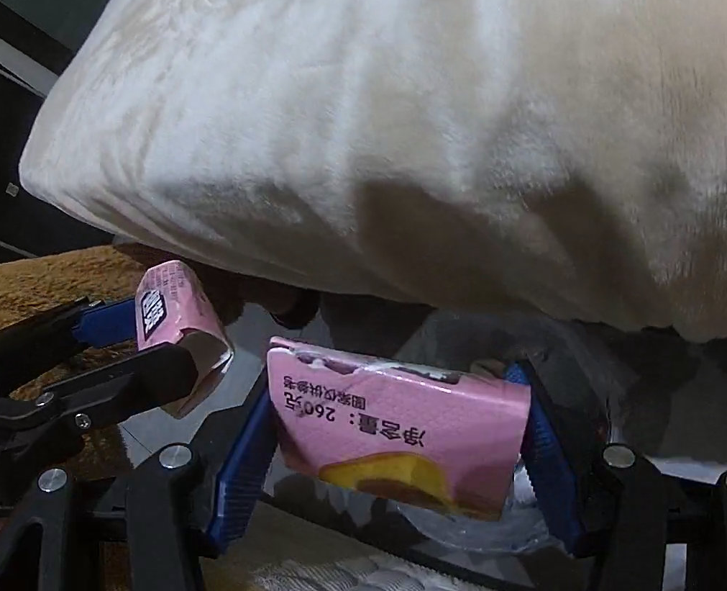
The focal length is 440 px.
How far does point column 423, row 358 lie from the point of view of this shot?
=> 18.2 inches
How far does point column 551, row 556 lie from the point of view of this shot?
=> 16.9 inches
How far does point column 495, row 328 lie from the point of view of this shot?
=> 18.0 inches
